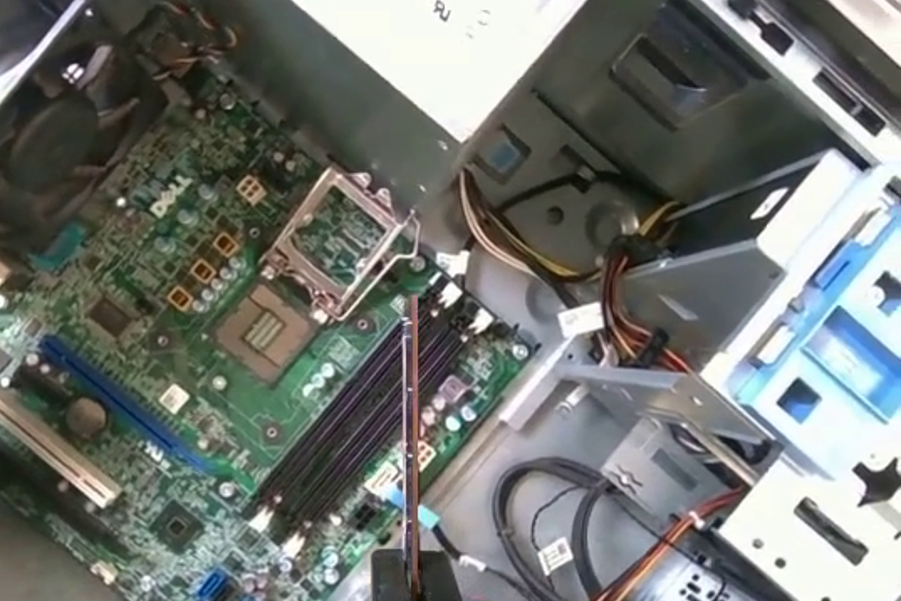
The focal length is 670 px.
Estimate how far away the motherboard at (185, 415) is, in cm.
35.1
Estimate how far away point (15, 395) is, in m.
0.349
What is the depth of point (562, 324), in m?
0.335
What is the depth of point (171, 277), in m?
0.350
